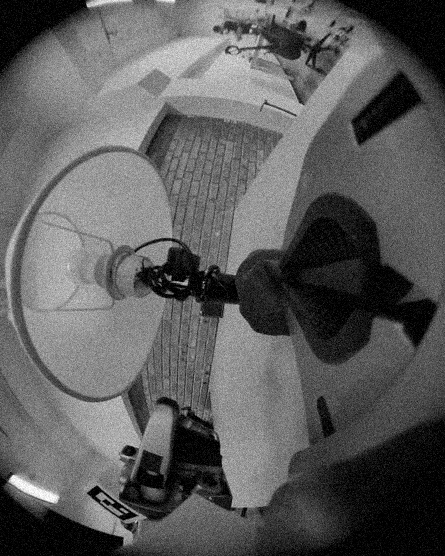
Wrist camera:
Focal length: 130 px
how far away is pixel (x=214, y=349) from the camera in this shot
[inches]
about 34.1 inches
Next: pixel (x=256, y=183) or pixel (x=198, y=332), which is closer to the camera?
pixel (x=256, y=183)
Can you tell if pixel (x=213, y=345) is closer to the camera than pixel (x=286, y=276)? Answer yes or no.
no
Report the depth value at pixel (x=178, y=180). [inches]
about 29.1 inches
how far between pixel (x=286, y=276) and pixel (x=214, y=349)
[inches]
about 36.2 inches
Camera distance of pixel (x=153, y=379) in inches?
about 33.0 inches
